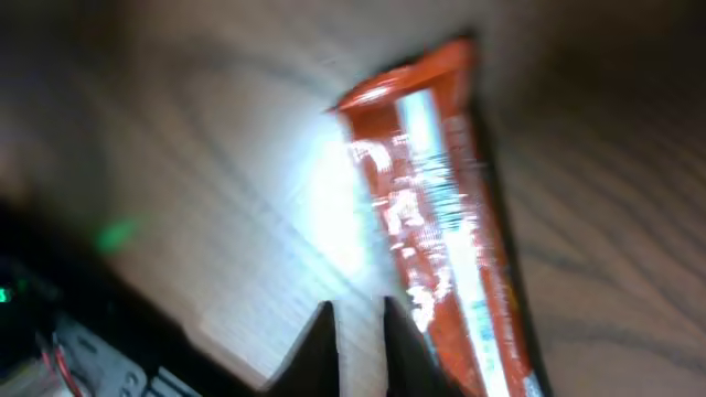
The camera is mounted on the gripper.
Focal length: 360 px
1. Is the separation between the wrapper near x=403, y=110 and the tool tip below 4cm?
no
